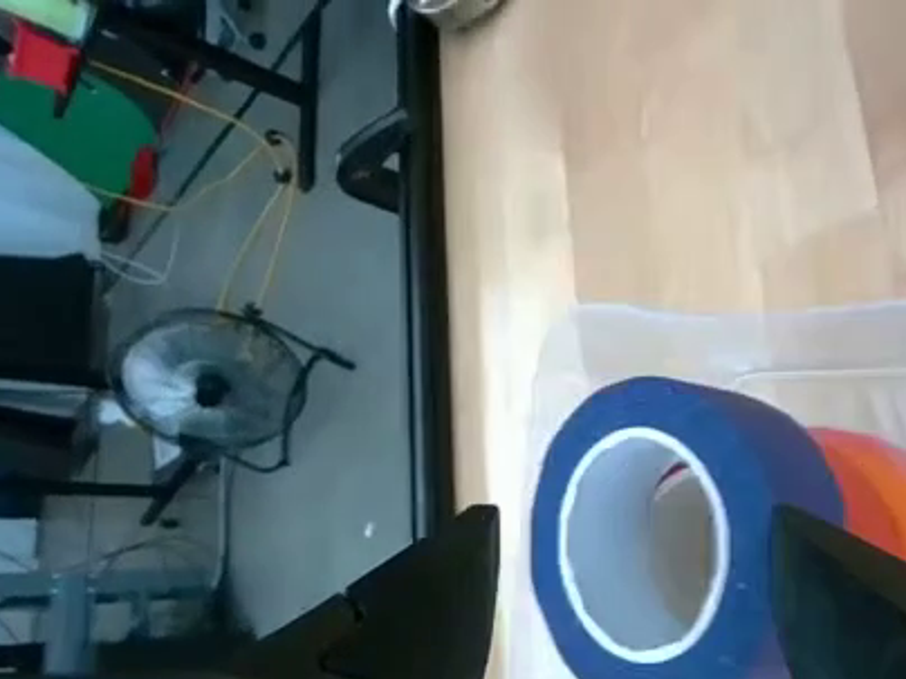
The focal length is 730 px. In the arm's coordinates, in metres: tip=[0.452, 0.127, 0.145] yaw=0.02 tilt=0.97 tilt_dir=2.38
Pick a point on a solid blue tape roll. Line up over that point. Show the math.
Solid blue tape roll: pixel (649, 568)
Going straight down, the gripper lands at: (708, 545)
Offset right in the image ≈ -0.022 m
Offset up in the image ≈ -0.003 m
Image right, in the arm's axes = (cos(yaw), sin(yaw)) = (cos(0.02), sin(0.02)) = (1.000, 0.020)
Image up, in the arm's axes = (-sin(yaw), cos(yaw)) = (-0.020, 1.000)
Move = offset right × image right + offset up × image up = -0.022 × (1.000, 0.020) + (-0.003) × (-0.020, 1.000) = (-0.022, -0.003) m
Goal = tip + move = (0.452, 0.127) + (-0.022, -0.003) = (0.430, 0.124) m
Distance to move = √((-0.022)² + (-0.003)²) = 0.022 m
Lined up before moving (within 0.02 m)? 0.022 ≥ 0.02, so no
